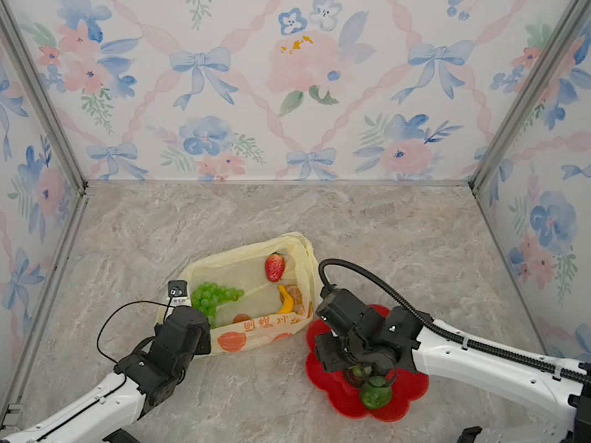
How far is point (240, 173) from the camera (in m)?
1.24
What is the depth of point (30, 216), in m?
1.02
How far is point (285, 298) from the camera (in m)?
0.97
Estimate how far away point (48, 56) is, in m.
0.96
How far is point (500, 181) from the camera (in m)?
1.16
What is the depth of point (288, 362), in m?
0.90
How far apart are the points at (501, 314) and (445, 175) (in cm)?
46.7
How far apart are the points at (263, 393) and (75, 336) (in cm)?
43.6
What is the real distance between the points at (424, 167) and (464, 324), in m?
0.49
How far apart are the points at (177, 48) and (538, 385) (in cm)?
90.5
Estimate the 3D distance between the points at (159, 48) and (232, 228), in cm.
47.4
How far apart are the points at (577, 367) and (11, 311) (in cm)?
101.2
